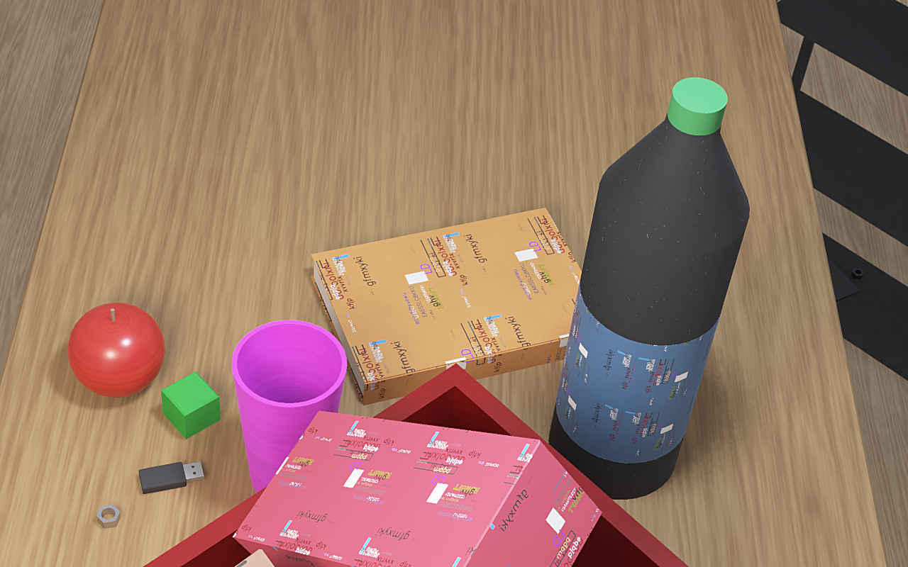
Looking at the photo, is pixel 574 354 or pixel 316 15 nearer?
pixel 574 354

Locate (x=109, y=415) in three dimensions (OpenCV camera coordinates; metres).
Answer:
(-0.231, 0.089, 1.092)

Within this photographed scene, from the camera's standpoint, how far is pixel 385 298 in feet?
3.786

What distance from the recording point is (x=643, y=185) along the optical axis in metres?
0.908

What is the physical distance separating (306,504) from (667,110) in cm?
59.3

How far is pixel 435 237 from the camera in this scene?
1.200 meters

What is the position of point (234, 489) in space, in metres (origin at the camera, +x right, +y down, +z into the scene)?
(-0.143, 0.134, 1.059)

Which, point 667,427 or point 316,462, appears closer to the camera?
point 316,462

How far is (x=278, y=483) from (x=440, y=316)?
0.254 metres

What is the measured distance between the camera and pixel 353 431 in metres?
0.920

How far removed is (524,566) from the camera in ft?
2.668

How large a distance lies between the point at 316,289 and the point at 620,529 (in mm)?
326

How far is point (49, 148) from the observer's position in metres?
2.589

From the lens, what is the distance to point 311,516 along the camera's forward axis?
887 mm

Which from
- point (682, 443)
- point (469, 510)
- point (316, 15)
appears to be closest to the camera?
point (469, 510)

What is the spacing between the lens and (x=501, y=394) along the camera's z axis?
1133 mm

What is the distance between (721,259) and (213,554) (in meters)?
0.339
